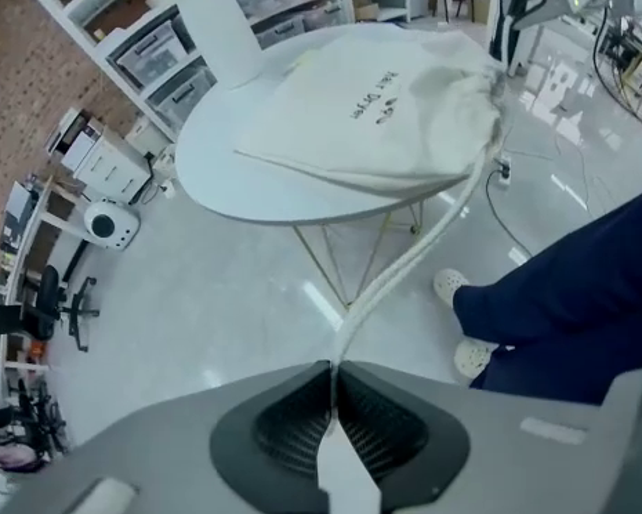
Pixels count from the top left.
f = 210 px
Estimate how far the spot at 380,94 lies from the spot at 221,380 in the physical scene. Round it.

42 in

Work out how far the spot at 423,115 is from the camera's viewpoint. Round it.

6 in

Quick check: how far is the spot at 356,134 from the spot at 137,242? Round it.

71 in

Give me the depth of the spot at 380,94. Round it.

7 in

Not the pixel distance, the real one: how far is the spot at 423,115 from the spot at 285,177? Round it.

5 in

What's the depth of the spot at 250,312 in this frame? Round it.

34 in

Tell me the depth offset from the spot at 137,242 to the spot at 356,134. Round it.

-44 in

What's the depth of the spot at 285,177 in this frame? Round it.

7 in

